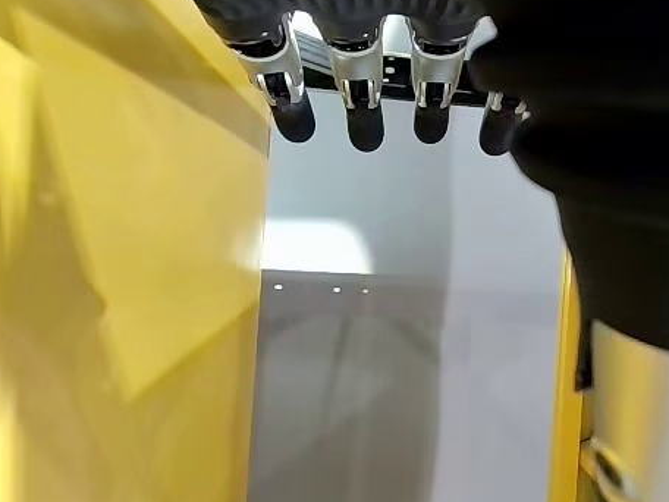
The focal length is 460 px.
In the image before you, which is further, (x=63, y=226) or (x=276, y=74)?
(x=63, y=226)

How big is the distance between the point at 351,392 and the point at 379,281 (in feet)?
0.611

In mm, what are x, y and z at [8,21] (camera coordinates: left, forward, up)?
(101, 154, 72)

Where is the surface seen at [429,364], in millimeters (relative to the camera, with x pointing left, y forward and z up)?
(-155, 739, -185)

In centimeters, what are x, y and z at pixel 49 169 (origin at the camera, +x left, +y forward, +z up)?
(10.2, 17.9, 3.0)

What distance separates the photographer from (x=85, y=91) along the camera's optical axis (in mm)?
194

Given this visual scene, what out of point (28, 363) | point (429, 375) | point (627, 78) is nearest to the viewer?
point (627, 78)

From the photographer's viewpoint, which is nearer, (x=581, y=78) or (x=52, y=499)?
(x=581, y=78)

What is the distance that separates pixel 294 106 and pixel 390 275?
0.587m

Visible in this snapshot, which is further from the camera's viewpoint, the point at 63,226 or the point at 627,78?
the point at 63,226

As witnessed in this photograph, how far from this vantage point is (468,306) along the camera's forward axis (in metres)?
0.729

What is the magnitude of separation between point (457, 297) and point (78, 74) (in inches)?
24.94

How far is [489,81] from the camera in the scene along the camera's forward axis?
0.060 meters

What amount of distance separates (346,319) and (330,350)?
56mm

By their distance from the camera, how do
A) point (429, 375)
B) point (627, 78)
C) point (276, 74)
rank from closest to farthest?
point (627, 78), point (276, 74), point (429, 375)

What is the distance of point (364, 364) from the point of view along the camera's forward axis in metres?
0.747

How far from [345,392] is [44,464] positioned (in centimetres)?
59.3

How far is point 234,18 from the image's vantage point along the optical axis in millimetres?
102

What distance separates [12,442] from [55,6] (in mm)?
153

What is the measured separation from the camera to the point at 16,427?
17.5 centimetres

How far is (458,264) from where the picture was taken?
2.381 ft

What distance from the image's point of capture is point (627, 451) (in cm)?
5.8

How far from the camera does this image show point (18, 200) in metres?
0.166
